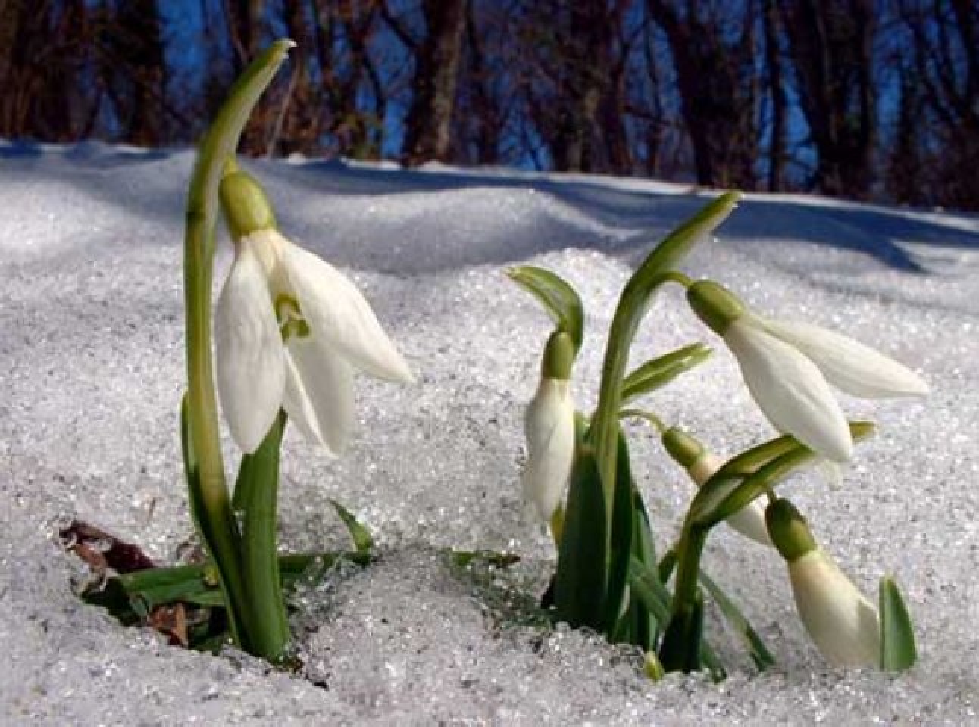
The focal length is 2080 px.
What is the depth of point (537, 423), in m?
0.32
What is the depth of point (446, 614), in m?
0.31
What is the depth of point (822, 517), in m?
0.40
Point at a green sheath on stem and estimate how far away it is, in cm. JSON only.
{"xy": [197, 340], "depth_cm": 28.9}
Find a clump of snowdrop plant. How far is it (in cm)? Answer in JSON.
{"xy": [262, 373], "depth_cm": 27.3}
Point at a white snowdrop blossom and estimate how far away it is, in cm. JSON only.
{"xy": [800, 368], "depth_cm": 28.7}
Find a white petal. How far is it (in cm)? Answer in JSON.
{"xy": [247, 353], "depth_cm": 27.3}
